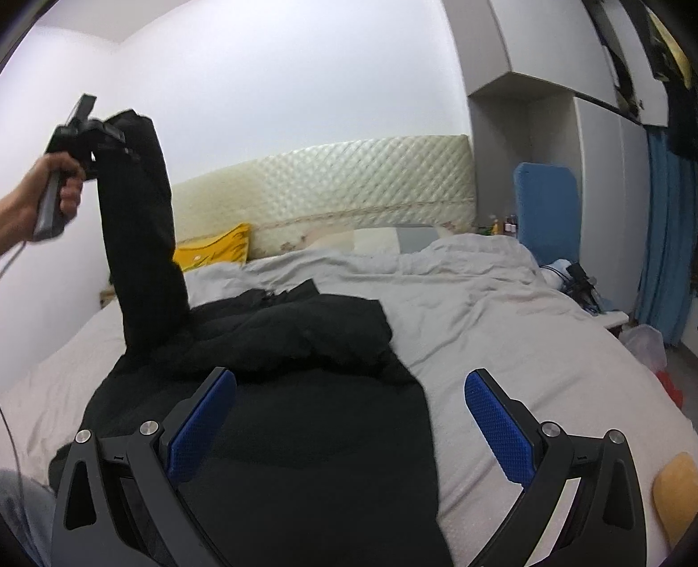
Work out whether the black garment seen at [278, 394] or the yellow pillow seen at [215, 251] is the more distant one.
yellow pillow
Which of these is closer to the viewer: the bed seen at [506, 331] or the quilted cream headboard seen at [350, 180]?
bed
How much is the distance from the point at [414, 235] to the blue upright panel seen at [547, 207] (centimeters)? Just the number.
57.5
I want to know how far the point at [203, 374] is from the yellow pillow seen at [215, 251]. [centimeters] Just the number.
96.3
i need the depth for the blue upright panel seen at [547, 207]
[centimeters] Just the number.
85.1
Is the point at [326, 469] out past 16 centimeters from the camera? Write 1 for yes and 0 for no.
1
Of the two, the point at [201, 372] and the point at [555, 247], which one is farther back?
point at [555, 247]
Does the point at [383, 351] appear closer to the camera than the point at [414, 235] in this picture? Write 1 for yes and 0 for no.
1
